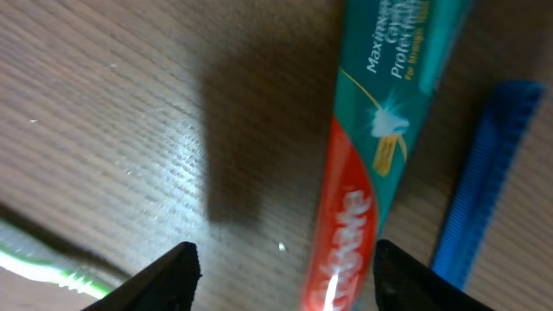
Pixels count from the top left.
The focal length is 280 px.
how far is the Colgate toothpaste away from the gripper tips
[millimeters] No need to be exact.
Answer:
About 76 mm straight-line.
